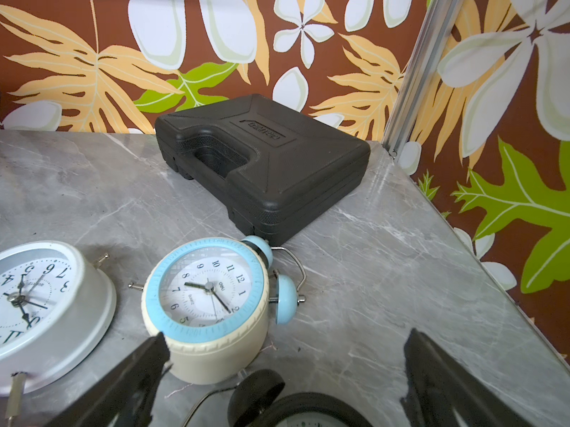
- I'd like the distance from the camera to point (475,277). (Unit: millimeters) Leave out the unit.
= 253
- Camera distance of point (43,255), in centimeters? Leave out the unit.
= 17.7
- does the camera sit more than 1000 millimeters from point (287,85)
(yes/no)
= No
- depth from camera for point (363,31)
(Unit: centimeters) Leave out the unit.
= 39.1
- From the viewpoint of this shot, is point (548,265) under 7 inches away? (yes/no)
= No
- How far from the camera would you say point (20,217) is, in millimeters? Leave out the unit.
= 254
